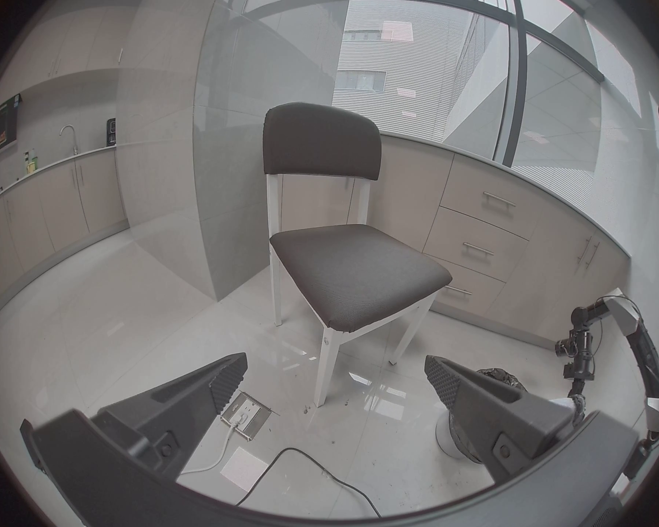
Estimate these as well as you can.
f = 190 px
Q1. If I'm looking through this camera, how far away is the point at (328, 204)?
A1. Looks like 89.1 centimetres.

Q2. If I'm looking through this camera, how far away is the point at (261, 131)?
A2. Looks like 71.9 centimetres.

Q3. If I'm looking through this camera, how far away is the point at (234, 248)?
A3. Looks like 82.2 centimetres.

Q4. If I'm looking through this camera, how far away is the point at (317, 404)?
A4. Looks like 50.6 centimetres.

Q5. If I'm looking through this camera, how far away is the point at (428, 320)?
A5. Looks like 91.5 centimetres.

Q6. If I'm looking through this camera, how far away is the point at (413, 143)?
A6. Looks like 63.0 centimetres.

